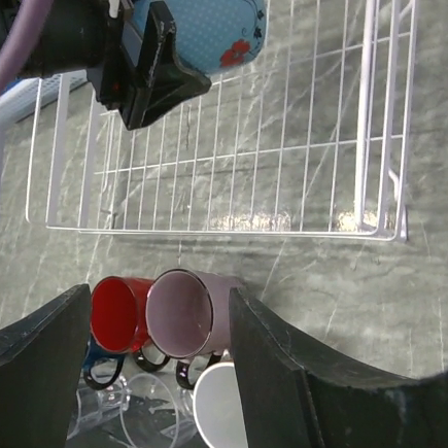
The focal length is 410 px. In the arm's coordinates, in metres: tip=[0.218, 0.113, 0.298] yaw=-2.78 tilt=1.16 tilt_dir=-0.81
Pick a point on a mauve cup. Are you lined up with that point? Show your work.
Mauve cup: at (187, 314)
Where the gripper would land if lowered straight down: (382, 296)
Offset right in the image ≈ -0.198 m
Offset up in the image ≈ -0.020 m
Image right, in the arm's axes = (cos(yaw), sin(yaw)) = (cos(-2.78), sin(-2.78)) = (-0.935, -0.354)
Image up, in the arm's axes = (-sin(yaw), cos(yaw)) = (0.354, -0.935)
Move = offset right · image right + offset up · image up = -0.198 · (-0.935, -0.354) + (-0.020) · (0.354, -0.935) = (0.178, 0.089) m
New position = tip + move = (0.218, 0.113) + (0.178, 0.089) = (0.396, 0.202) m
Distance to move = √(0.178² + 0.089²) = 0.199 m
Lined up (within 0.02 m)? 0.199 ≥ 0.02, so no
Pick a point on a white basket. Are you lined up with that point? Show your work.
White basket: at (311, 162)
Where the gripper would land if lowered straight down: (382, 296)
Offset right in the image ≈ -0.058 m
Offset up in the image ≈ 0.137 m
Image right, in the arm's axes = (cos(yaw), sin(yaw)) = (cos(-2.78), sin(-2.78)) = (-0.935, -0.354)
Image up, in the arm's axes = (-sin(yaw), cos(yaw)) = (0.354, -0.935)
Move = offset right · image right + offset up · image up = -0.058 · (-0.935, -0.354) + 0.137 · (0.354, -0.935) = (0.103, -0.108) m
New position = tip + move = (0.218, 0.113) + (0.103, -0.108) = (0.321, 0.005) m
Distance to move = √(0.103² + (-0.108)²) = 0.149 m
Lined up (within 0.02 m)? 0.149 ≥ 0.02, so no
